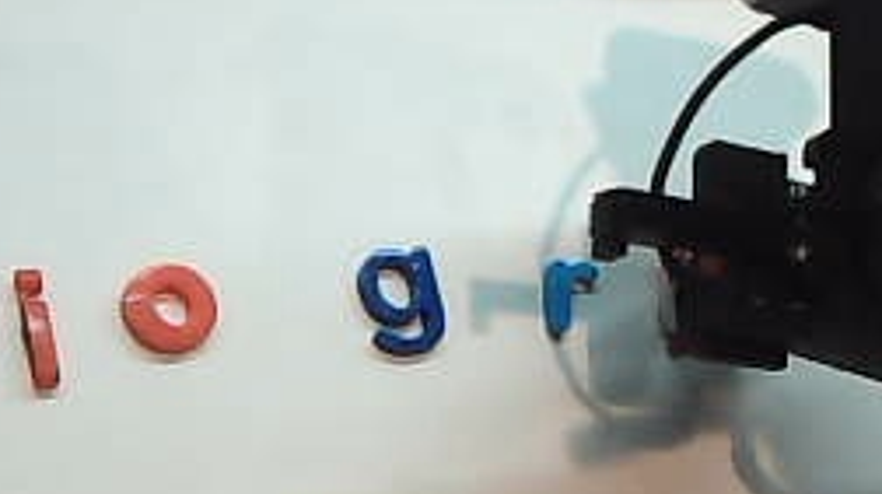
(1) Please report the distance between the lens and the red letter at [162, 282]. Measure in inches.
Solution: 17.1 in
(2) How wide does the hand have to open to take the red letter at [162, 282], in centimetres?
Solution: 2.4 cm
